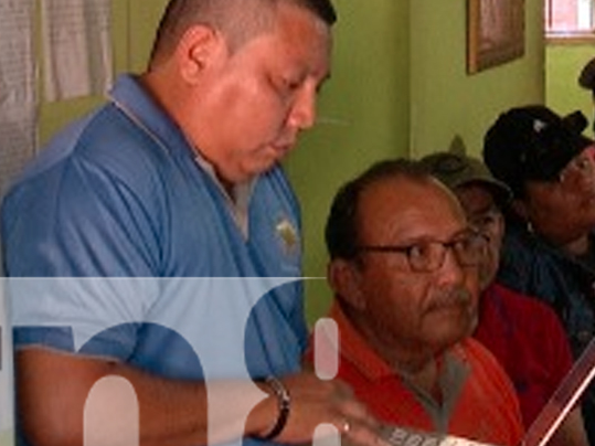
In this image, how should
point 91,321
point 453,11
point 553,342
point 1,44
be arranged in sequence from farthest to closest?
point 453,11
point 553,342
point 1,44
point 91,321

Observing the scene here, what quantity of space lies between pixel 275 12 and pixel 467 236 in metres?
0.82

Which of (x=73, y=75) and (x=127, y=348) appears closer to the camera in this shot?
(x=127, y=348)

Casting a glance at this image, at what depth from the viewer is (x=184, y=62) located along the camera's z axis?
2.67 metres

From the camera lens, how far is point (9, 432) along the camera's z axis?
3.06 m

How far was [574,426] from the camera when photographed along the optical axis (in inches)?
159

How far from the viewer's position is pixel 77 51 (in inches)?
130

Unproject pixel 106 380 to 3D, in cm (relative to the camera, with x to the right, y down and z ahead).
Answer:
(-21, 18, 250)

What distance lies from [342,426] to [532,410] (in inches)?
60.2

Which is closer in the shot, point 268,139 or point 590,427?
point 268,139

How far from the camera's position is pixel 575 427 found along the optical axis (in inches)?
159

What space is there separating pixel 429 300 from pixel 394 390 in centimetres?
15

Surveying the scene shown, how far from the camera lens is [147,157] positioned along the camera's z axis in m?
2.56

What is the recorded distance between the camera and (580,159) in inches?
181

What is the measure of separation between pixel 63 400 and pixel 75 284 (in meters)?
0.13

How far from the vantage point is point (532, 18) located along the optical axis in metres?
6.79

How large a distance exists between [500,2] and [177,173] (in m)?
3.81

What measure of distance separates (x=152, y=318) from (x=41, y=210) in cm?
19

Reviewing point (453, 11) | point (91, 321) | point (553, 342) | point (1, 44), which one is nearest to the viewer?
point (91, 321)

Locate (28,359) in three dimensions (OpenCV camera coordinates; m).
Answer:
(-0.30, 0.15, 2.54)

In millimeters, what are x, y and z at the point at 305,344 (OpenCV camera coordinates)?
(10, 163, 2996)

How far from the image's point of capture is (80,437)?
2.48 m
